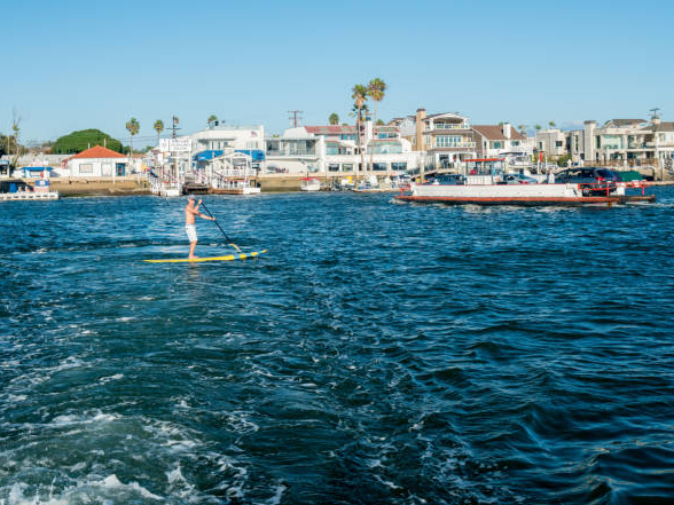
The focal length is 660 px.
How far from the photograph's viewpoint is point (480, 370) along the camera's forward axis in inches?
417

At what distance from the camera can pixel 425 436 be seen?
7.96m

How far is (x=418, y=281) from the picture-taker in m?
20.0

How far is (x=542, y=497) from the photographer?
21.2 ft

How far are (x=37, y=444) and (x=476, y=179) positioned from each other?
2163 inches

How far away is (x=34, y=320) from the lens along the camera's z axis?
48.5ft

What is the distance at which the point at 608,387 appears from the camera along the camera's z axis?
9633mm

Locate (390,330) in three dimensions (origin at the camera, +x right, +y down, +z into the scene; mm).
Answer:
(1081, 1582, 13461)

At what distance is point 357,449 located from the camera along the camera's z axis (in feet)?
24.9

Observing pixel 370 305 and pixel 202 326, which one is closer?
pixel 202 326

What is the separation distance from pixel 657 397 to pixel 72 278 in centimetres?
1704

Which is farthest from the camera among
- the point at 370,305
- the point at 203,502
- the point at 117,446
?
the point at 370,305

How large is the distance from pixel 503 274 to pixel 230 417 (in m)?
14.4

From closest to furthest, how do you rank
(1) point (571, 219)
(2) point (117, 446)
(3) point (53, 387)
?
(2) point (117, 446) < (3) point (53, 387) < (1) point (571, 219)

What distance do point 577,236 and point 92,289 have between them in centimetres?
2453

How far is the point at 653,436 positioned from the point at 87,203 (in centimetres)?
7830

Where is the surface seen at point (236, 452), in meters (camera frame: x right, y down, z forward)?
(-1.14, 2.27, 7.52)

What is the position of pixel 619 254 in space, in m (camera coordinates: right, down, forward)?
(11.08, 0.09, 26.02)

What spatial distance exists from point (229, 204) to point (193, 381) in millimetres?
64626

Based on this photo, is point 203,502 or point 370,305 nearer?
point 203,502

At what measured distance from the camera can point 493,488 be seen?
21.9 ft

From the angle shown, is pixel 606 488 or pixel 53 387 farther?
pixel 53 387

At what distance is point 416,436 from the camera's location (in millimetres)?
7969
